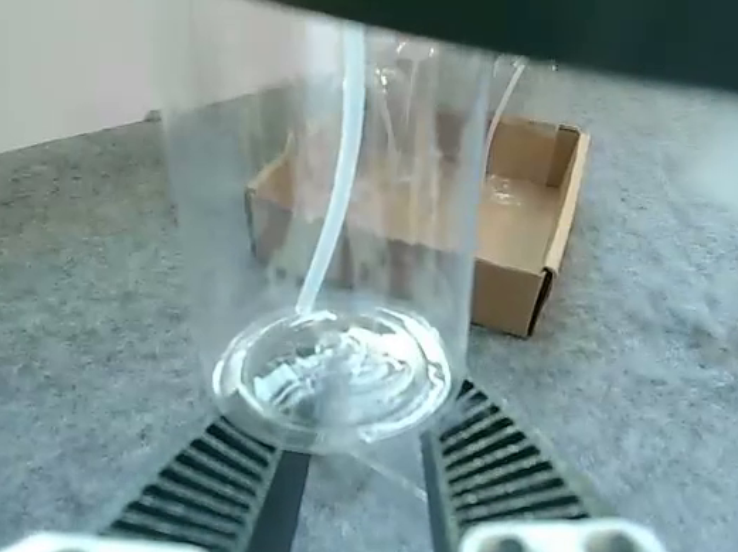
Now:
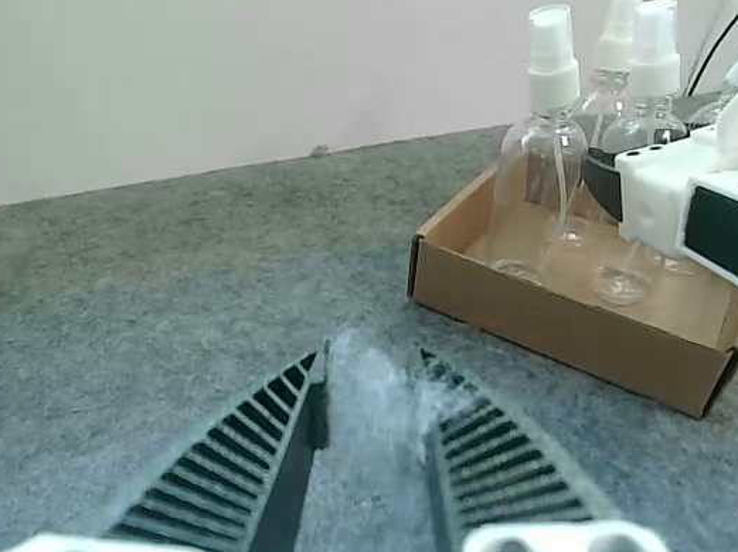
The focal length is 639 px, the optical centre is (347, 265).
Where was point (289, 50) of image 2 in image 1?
[103, 7]
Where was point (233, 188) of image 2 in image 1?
[59, 161]
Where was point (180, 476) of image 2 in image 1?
on the gripper
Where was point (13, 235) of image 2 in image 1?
out of view
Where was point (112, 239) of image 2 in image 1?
out of view
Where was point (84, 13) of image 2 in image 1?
out of view
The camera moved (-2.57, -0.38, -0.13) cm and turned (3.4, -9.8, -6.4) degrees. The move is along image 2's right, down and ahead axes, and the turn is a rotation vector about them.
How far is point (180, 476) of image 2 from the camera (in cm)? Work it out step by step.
Same point in image 1: it moves with the camera, so can't triangulate
Depth by eye ≈ 9.7 cm
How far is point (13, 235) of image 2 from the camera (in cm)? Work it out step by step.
Same point in image 1: out of view, so can't triangulate
Depth by eye ≈ 39.0 cm
